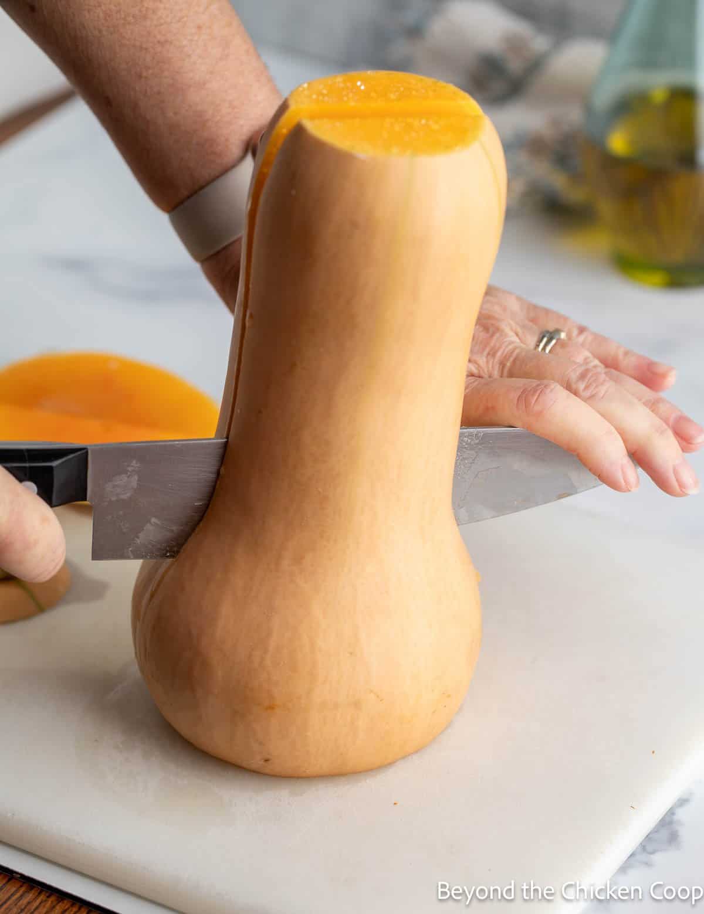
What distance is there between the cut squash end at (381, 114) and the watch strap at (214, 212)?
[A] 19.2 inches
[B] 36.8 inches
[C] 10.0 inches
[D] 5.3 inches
[C] 10.0 inches
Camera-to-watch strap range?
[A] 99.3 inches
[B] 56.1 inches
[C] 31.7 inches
[C] 31.7 inches
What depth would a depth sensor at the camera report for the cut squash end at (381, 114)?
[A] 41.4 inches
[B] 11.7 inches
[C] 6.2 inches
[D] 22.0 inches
[D] 22.0 inches
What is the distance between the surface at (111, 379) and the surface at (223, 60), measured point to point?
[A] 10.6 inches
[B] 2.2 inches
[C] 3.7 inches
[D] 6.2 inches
[D] 6.2 inches
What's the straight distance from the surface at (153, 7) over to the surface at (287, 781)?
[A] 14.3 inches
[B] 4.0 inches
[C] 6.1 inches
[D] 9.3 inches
[A] 14.3 inches
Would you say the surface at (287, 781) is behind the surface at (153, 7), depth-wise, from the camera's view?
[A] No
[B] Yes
[A] No
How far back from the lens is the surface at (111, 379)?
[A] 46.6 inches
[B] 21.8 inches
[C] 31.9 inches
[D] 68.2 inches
[C] 31.9 inches
